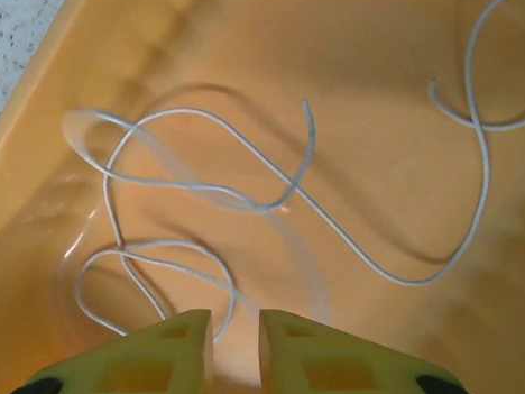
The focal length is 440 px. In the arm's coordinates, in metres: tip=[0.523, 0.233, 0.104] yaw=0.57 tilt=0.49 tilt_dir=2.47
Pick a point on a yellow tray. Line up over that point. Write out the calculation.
Yellow tray: at (233, 6)
Going straight down, the gripper lands at: (270, 256)
Offset right in the image ≈ -0.012 m
Offset up in the image ≈ 0.098 m
Image right, in the arm's axes = (cos(yaw), sin(yaw)) = (cos(0.57), sin(0.57)) = (0.842, 0.540)
Image up, in the arm's axes = (-sin(yaw), cos(yaw)) = (-0.540, 0.842)
Move = offset right · image right + offset up · image up = -0.012 · (0.842, 0.540) + 0.098 · (-0.540, 0.842) = (-0.063, 0.076) m
Target = tip + move = (0.523, 0.233) + (-0.063, 0.076) = (0.460, 0.309) m
Distance to move = √((-0.063)² + 0.076²) = 0.099 m
Lined up to begin with (within 0.02 m)? 0.099 ≥ 0.02, so no
